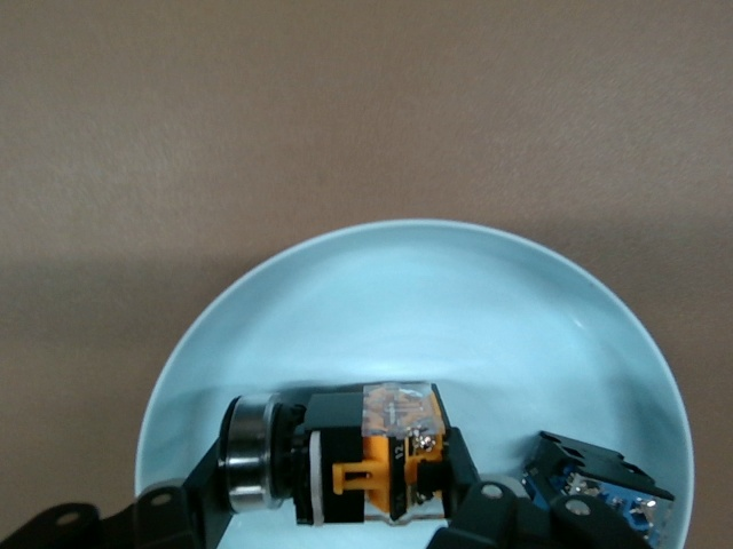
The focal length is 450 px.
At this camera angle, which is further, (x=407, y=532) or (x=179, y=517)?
(x=407, y=532)

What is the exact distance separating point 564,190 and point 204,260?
0.129 metres

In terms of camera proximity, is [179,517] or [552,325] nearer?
[179,517]

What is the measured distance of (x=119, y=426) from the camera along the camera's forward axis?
165mm

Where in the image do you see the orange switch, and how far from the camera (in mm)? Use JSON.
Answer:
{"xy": [367, 451], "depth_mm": 127}

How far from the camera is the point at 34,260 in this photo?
157mm

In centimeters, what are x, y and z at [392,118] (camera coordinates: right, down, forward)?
(0.8, -5.5, 15.1)

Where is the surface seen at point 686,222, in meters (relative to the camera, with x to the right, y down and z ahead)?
(0.112, -0.020, 0.155)

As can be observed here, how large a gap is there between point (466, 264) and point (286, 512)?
0.370ft

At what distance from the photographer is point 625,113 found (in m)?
0.151

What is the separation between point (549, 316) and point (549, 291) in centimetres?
1.0

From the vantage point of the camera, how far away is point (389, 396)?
5.69 inches

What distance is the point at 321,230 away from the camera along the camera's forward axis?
15.6cm

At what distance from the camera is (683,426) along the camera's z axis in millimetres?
144

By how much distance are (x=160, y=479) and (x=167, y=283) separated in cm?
6.8

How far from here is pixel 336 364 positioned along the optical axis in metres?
0.159

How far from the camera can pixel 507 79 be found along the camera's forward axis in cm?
14.9
